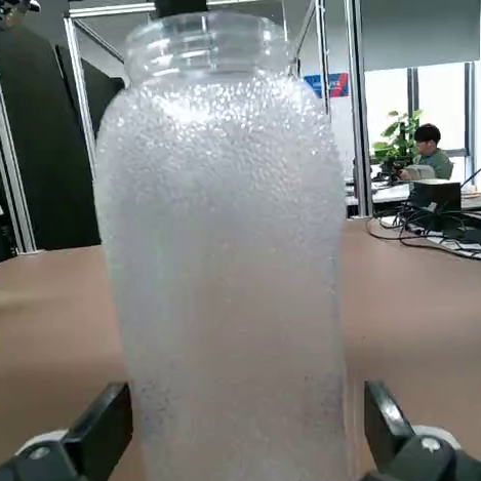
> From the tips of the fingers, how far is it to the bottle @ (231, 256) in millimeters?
Straight-line range from the fingertips to the bottle @ (231, 256): 67 mm.
